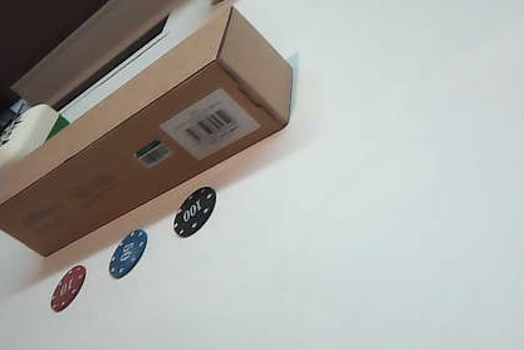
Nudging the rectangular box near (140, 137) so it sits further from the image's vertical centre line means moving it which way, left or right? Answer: Left
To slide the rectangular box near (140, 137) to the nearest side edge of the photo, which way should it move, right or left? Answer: Left
